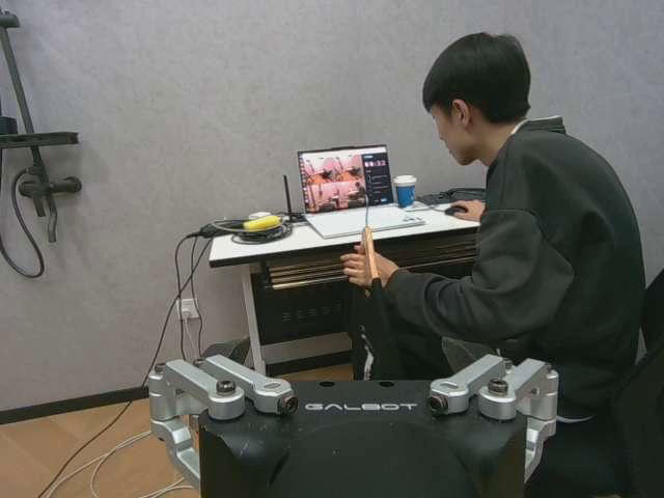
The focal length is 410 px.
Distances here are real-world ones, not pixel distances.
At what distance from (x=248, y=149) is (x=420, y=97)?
0.736 meters

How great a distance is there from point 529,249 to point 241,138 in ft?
3.983

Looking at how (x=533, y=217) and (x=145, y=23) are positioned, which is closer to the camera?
(x=533, y=217)

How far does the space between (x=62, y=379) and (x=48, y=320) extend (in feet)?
0.900

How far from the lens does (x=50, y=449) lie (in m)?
1.528

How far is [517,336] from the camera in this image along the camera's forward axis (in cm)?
69.3

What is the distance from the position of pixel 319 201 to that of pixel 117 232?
806 mm

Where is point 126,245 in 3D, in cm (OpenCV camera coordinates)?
(-79.9, -2.5, 160.8)

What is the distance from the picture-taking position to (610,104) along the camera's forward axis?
125.7cm

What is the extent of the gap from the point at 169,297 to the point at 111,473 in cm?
66.1

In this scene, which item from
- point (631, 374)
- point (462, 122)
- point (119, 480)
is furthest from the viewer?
point (119, 480)

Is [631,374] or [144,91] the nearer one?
[631,374]

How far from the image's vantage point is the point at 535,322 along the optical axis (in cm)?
68.9

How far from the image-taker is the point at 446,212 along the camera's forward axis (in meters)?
1.498

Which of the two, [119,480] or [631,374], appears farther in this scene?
[119,480]

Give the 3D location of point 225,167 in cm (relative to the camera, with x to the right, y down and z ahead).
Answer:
(-40.2, -33.4, 160.8)

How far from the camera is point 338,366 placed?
1.920 meters

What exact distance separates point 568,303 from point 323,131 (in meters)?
1.172

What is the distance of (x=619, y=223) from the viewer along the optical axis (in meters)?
0.724

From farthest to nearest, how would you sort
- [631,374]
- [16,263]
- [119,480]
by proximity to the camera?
[16,263]
[119,480]
[631,374]

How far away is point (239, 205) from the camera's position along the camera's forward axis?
1.660 meters

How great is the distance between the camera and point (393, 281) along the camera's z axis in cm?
86.4

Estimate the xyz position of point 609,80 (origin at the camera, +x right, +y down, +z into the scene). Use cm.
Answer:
(87.8, -53.3, 125.1)
